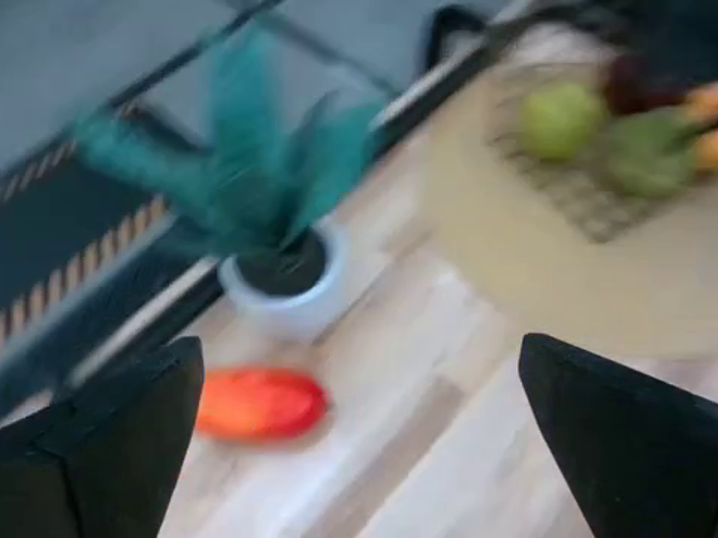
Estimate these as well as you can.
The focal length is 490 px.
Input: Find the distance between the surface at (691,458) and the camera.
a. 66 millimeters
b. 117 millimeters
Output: a
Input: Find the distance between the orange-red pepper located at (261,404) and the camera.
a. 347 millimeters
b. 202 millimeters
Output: a
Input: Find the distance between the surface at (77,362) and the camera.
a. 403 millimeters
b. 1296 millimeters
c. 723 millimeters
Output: a
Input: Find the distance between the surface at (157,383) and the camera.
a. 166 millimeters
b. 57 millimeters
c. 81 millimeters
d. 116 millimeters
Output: c
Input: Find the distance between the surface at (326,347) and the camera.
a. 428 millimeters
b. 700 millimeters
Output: a
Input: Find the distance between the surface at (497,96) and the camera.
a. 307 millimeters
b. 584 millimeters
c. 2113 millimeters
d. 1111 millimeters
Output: b
